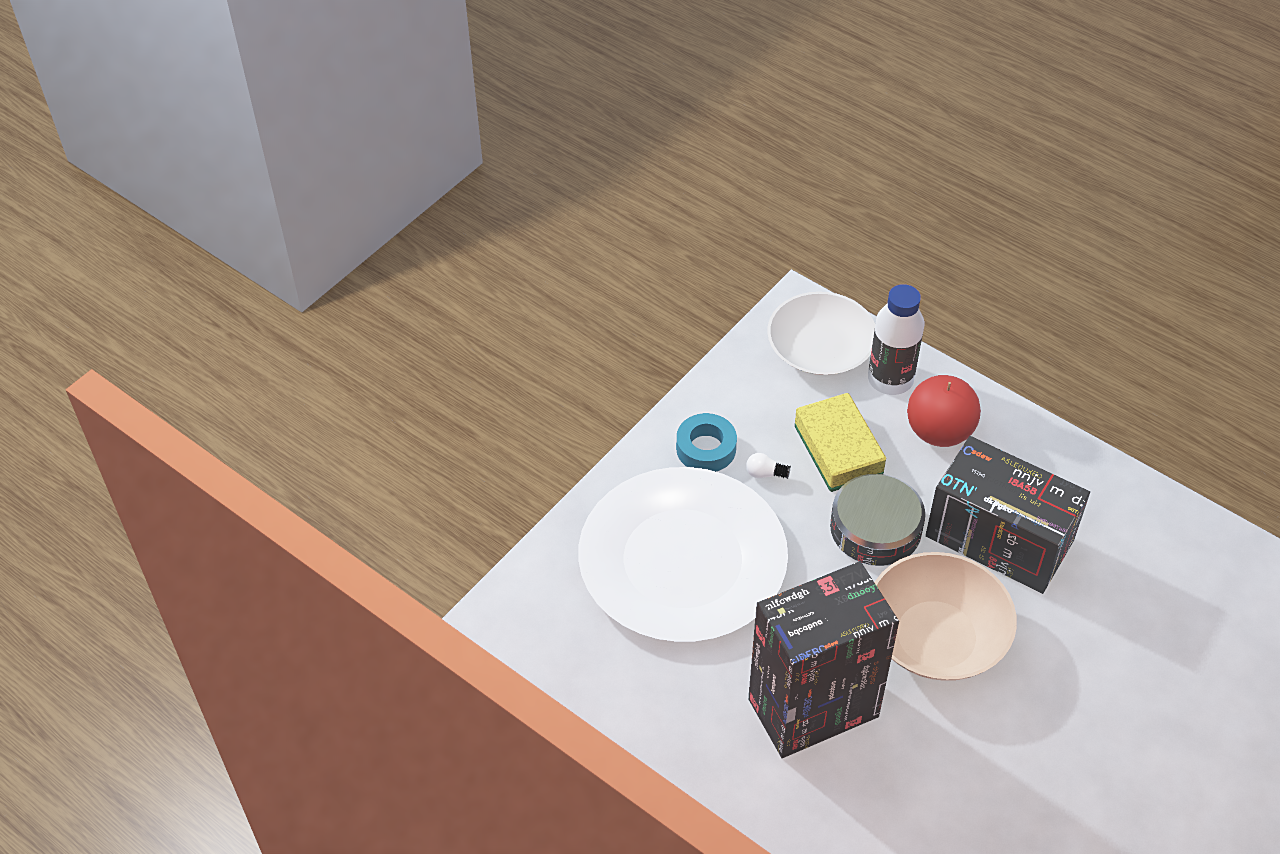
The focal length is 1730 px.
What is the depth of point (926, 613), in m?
1.556
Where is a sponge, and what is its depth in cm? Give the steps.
Location: (839, 440)
Edge pixels: (811, 456), (867, 425)
Apparent size = √((867 − 811)² + (456 − 425)²) = 64 px
True size ≈ 6.3 cm
Distance from the camera = focal length × true size / apparent size = 1730 × 6.3 / 64 = 170.3 cm
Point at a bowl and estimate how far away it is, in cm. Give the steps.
Location: (821, 333)
Edge pixels: (768, 325), (872, 341)
Apparent size = √((872 − 768)² + (341 − 325)²) = 105 px
True size ≈ 10.5 cm
Distance from the camera = focal length × true size / apparent size = 1730 × 10.5 / 105 = 173.0 cm
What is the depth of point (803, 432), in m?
1.669
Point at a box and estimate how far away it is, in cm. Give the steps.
Location: (1006, 513)
Edge pixels: (940, 480), (1070, 544)
Apparent size = √((1070 − 940)² + (544 − 480)²) = 145 px
True size ≈ 12.6 cm
Distance from the camera = focal length × true size / apparent size = 1730 × 12.6 / 145 = 150.3 cm
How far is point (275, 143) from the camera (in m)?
2.691
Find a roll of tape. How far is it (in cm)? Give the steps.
Location: (711, 429)
Edge pixels: (676, 436), (735, 446)
Apparent size = √((735 − 676)² + (446 − 436)²) = 60 px
True size ≈ 5.7 cm
Distance from the camera = focal length × true size / apparent size = 1730 × 5.7 / 60 = 164.3 cm
